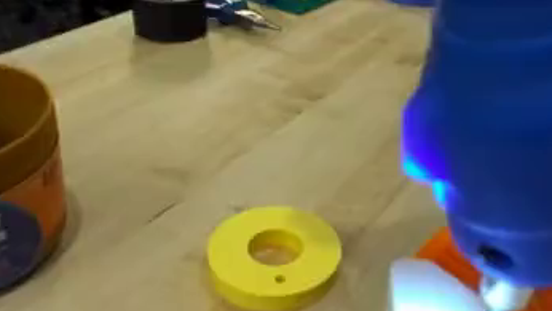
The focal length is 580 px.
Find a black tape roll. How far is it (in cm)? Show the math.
Pixel: (168, 8)
Edges: (132, 14), (204, 6)
Apparent size = sqrt((204 - 132)**2 + (14 - 6)**2) = 72 px
Real size ~ 8.1 cm
Depth = focal length * real size / apparent size = 580 * 8.1 / 72 = 65.2 cm
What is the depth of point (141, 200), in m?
0.441
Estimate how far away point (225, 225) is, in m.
0.402
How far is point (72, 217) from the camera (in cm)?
41.7
